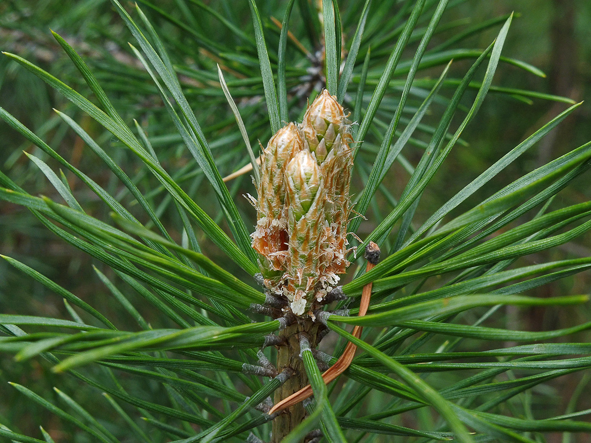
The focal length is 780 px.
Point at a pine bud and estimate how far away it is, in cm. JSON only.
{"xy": [275, 203], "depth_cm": 11.2}
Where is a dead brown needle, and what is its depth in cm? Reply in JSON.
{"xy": [350, 346], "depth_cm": 11.2}
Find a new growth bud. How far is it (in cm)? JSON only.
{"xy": [305, 205], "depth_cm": 10.5}
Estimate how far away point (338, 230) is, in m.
0.117
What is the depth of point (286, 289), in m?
0.116
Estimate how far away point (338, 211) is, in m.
0.116
